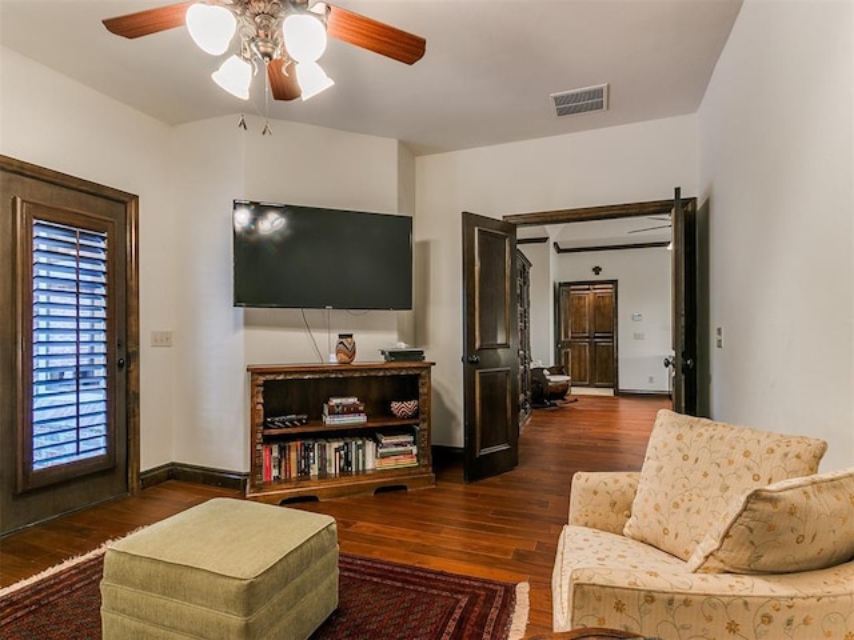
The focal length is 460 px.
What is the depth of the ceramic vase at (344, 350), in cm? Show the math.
Edge pixels: (345, 333), (345, 364)
Actual span ≈ 22.2 cm
Span in the image = 364 − 333 = 31 px
Distance from the camera = focal length × actual span / span in the image = 460 × 22.2 / 31 = 329.4 cm
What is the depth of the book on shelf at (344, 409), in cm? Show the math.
Edge pixels: (323, 409), (364, 408)
Actual span ≈ 29.5 cm
Span in the image = √((364 − 323)² + (409 − 408)²) = 41 px
Distance from the camera = focal length × actual span / span in the image = 460 × 29.5 / 41 = 331.0 cm
